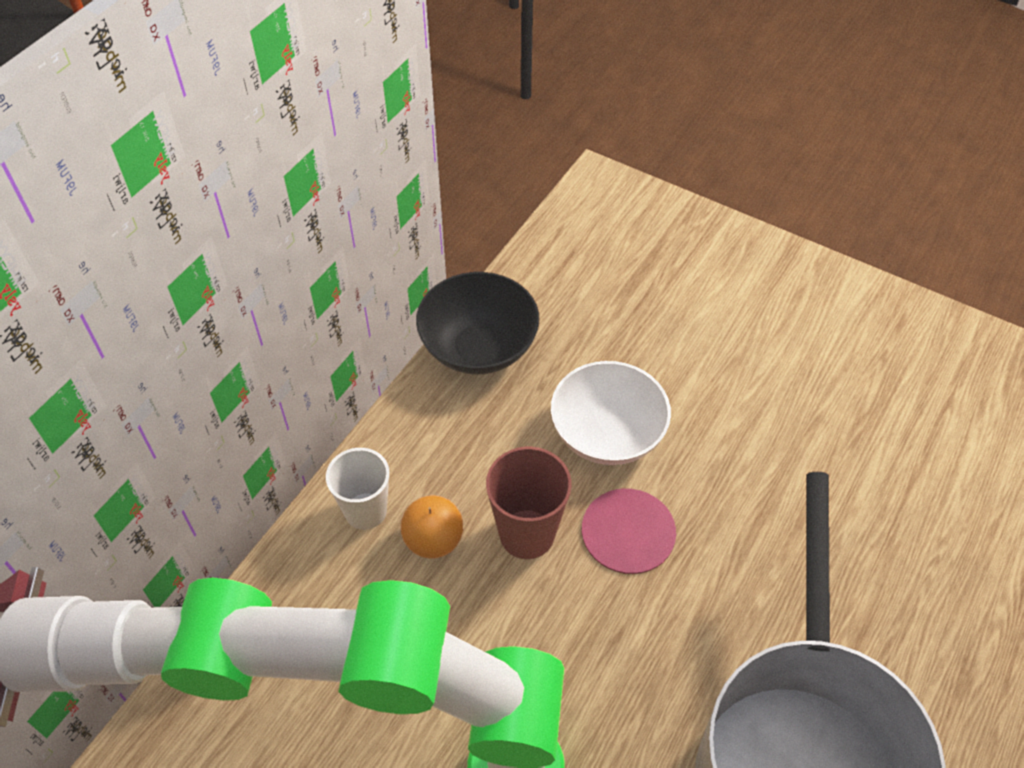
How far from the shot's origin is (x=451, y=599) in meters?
1.12

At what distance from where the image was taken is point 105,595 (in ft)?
4.74

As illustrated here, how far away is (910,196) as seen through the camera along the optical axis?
8.239ft

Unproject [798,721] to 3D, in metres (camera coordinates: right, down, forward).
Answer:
(0.280, 0.330, 1.038)

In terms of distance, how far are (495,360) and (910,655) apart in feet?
1.85

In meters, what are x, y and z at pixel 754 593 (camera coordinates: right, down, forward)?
(0.256, 0.221, 1.121)

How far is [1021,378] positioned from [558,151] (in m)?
1.51

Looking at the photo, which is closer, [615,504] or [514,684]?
[514,684]

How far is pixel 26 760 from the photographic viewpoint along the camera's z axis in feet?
4.76

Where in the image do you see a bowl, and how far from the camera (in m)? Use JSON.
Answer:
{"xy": [610, 412], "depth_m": 1.249}

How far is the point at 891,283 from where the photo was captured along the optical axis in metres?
1.37

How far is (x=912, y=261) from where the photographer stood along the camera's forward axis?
94.15 inches

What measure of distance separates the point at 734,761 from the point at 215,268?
33.06 inches

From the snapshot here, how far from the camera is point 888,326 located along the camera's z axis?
1331 mm

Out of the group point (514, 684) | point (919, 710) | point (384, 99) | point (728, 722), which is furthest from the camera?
point (384, 99)

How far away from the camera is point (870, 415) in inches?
49.31

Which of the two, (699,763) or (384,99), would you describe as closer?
(699,763)

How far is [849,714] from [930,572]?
0.633 feet
